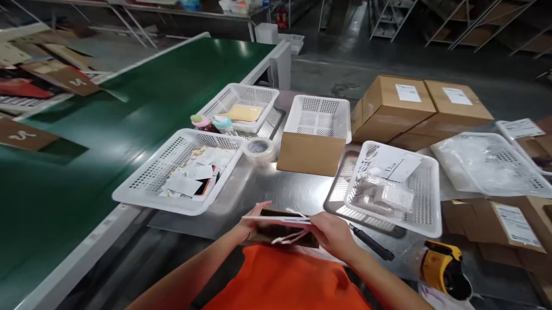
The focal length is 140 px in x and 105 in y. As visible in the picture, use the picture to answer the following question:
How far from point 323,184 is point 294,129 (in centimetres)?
41.8

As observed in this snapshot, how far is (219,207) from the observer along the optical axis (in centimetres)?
62.9

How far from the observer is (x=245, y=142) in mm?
611

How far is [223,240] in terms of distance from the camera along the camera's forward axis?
0.331 meters

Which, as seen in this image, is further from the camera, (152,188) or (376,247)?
(152,188)

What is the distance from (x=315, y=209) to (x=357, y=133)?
0.486 metres

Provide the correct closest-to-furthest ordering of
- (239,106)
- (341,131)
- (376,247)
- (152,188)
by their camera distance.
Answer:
(376,247) → (152,188) → (341,131) → (239,106)

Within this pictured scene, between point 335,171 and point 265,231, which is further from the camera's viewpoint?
point 335,171

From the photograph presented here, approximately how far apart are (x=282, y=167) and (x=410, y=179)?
588 mm

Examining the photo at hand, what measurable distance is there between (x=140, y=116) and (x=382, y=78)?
115.7 centimetres

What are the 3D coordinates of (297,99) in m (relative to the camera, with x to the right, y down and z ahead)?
(0.120, -0.412, 0.791)

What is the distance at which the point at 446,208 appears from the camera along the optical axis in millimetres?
457

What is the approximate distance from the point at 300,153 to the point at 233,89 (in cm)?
67.5

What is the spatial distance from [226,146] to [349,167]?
0.617 metres

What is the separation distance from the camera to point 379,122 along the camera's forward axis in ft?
1.872

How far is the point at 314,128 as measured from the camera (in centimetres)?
77.6

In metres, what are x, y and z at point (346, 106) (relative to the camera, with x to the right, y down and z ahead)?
(0.381, -0.352, 0.728)

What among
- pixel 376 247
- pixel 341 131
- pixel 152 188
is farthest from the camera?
pixel 341 131

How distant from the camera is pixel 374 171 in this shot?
571 mm

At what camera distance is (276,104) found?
3315 millimetres

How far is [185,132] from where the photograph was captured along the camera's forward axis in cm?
69.3

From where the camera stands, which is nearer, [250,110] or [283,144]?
[283,144]

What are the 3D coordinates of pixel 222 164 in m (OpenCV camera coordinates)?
(-0.240, 0.056, 0.686)
